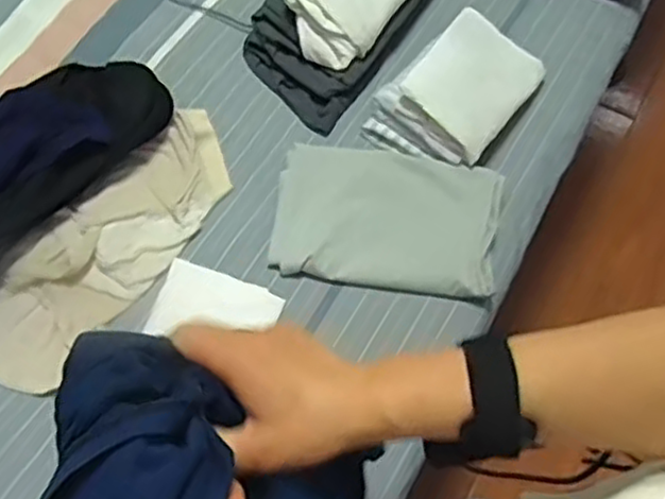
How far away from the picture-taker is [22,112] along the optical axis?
90.3cm

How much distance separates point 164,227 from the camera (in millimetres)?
903

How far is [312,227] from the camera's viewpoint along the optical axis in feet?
2.975

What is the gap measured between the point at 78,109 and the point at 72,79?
5.8 cm

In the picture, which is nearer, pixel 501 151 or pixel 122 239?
pixel 122 239

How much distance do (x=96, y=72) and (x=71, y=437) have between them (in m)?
0.730

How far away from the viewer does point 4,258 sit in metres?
0.841

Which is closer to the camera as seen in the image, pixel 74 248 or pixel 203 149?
pixel 74 248

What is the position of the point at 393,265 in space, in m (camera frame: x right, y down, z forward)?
(0.071, 0.019, 0.895)

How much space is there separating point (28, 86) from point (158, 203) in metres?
0.227

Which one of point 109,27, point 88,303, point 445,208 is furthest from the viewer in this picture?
point 109,27

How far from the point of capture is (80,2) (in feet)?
3.438

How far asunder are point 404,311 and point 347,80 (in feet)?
1.044

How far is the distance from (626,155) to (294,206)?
136.2 centimetres

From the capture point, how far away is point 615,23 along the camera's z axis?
3.877 ft

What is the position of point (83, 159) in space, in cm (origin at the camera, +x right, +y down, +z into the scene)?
(-29.8, -10.7, 88.0)

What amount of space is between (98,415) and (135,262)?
54.1cm

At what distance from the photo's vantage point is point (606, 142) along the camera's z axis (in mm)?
1982

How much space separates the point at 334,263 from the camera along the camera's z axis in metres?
0.894

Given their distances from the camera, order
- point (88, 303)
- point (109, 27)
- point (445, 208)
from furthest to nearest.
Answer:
point (109, 27)
point (445, 208)
point (88, 303)

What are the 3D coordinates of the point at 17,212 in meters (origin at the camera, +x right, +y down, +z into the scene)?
(-0.366, -0.043, 0.851)

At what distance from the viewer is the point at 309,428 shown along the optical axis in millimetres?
371
